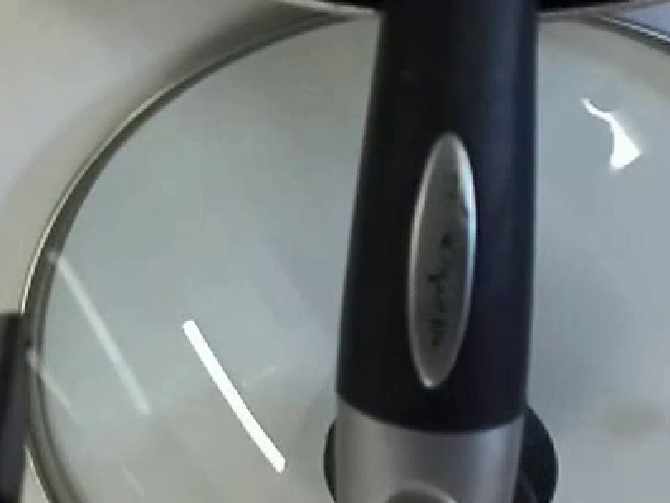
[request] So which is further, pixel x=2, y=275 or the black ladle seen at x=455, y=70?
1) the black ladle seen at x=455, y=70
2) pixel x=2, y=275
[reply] 2
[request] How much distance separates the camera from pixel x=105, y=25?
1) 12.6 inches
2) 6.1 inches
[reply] 1
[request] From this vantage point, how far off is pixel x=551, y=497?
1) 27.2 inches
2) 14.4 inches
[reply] 2
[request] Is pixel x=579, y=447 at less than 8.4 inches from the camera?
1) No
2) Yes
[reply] 1
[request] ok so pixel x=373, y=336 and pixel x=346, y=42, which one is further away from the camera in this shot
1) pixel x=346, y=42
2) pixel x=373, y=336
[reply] 1
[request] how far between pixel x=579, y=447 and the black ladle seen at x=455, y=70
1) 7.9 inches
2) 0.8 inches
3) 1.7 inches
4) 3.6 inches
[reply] 1
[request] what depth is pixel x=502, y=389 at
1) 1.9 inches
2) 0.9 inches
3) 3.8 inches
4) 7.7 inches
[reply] 4
